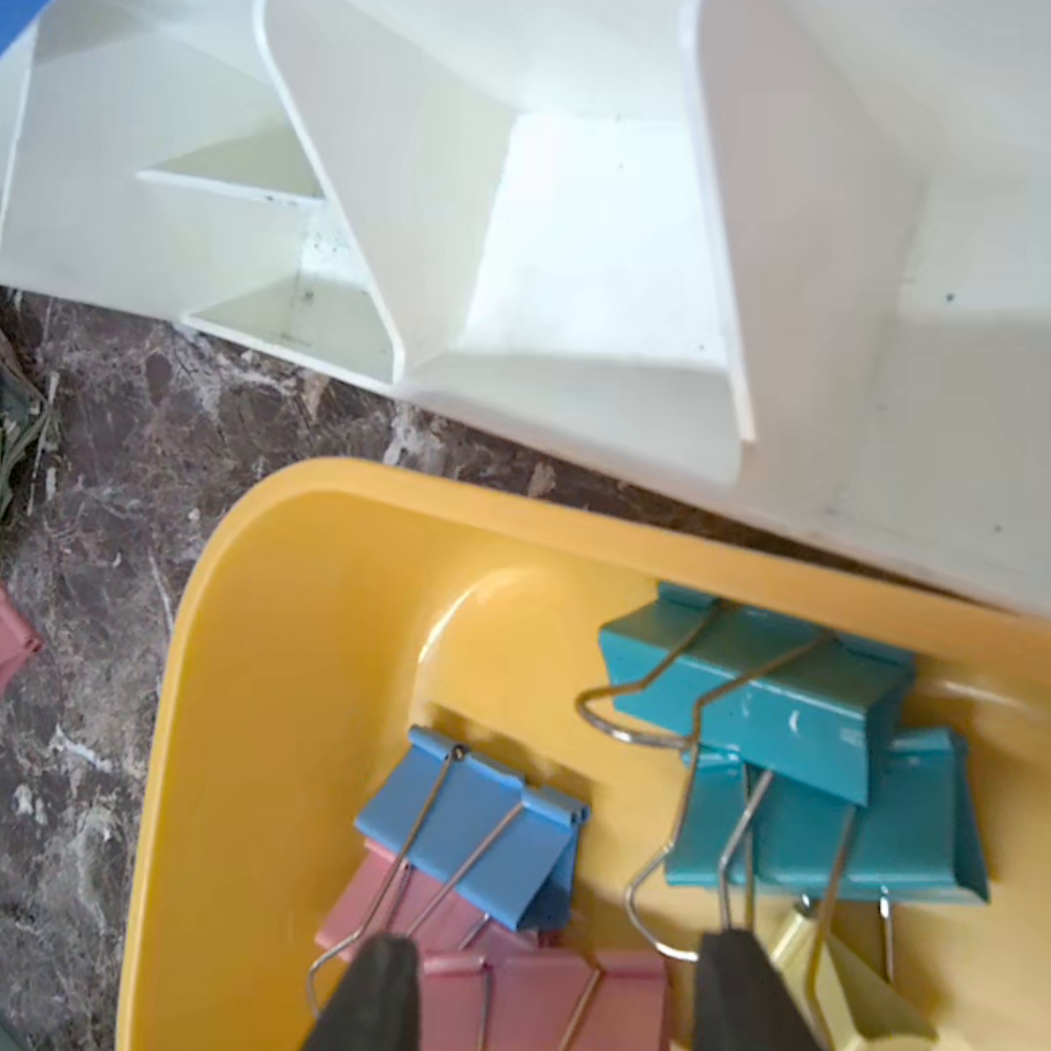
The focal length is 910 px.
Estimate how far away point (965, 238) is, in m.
0.16
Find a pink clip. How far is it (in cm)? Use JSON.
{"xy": [530, 983], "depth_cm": 18.3}
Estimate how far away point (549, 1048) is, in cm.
17.1
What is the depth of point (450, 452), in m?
0.23
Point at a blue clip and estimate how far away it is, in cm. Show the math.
Position in the image: (486, 830)
Endpoints: (384, 785), (574, 880)
Span in the image = √((574 − 384)² + (880 − 785)²) = 212 px
Actual span ≈ 5.0 cm
Distance from the camera = focal length × actual span / span in the image = 910 × 5.0 / 212 = 21.5 cm
